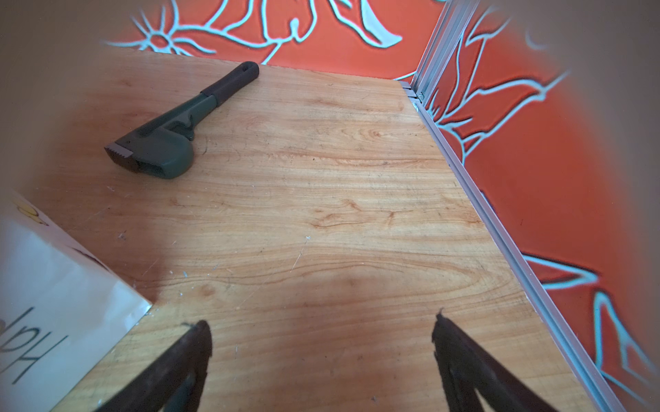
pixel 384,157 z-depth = 28.9 cm.
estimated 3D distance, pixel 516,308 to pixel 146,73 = 48.4 cm.
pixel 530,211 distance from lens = 27.2 cm.
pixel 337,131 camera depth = 30.2 cm.
